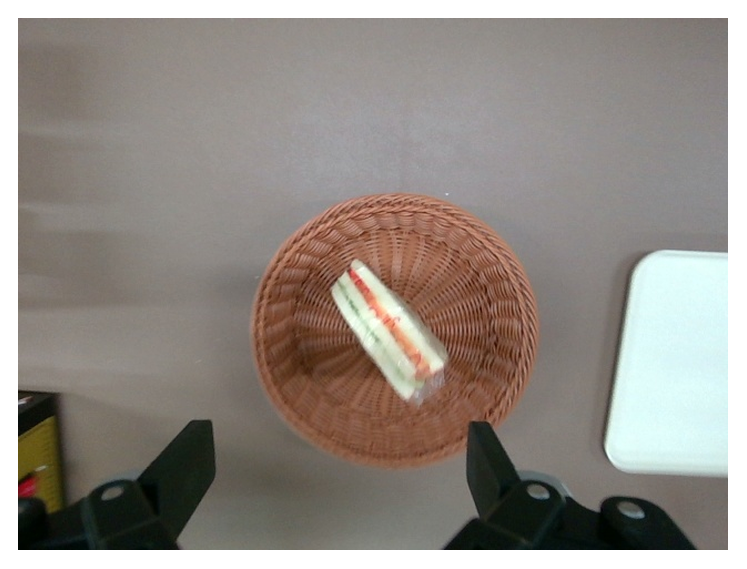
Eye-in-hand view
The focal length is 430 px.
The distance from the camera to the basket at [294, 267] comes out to 44.3 cm.
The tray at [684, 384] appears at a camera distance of 50.0 cm.
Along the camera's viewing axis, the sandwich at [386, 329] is 39.6 cm out.
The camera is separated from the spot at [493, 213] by 46.9 cm.
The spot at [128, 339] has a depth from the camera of 50.1 cm.
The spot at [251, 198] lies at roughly 46.9 cm from the camera.
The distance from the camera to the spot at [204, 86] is 44.8 cm.
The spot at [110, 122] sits 45.6 cm from the camera.
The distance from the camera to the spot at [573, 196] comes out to 46.5 cm.
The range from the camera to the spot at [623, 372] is 49.7 cm.
